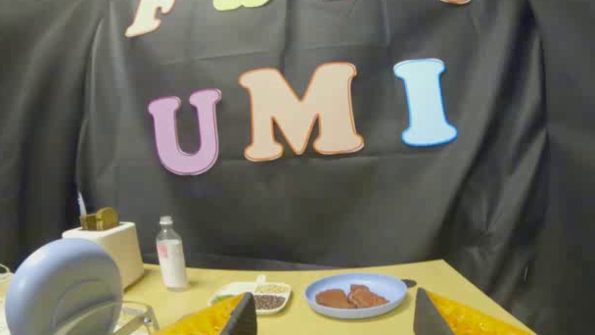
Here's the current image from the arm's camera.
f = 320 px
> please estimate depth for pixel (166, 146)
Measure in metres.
1.055 m
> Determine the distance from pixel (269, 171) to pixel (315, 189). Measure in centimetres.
15.6 cm
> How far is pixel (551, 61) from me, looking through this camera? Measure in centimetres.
72.1 cm
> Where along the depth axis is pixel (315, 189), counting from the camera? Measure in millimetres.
963 mm
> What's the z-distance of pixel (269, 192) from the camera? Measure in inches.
39.1 in
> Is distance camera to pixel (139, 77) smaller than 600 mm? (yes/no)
No
